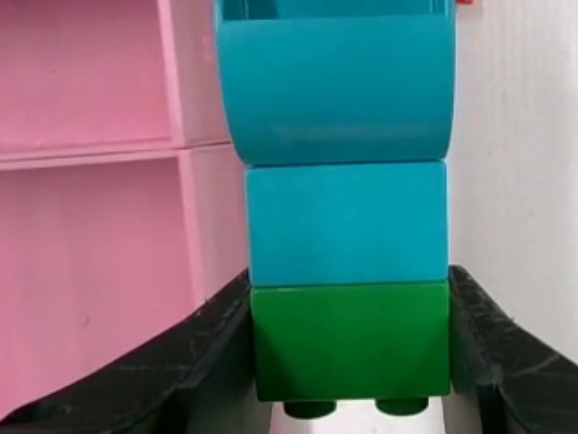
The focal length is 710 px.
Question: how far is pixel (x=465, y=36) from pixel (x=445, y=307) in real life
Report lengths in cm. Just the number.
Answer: 19.7

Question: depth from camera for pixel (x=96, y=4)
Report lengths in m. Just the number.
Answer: 0.311

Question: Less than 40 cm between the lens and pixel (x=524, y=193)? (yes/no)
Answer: yes

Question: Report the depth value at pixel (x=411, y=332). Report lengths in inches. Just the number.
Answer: 4.4

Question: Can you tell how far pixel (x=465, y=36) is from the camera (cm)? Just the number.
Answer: 28.2

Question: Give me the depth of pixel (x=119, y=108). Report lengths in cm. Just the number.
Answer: 31.5

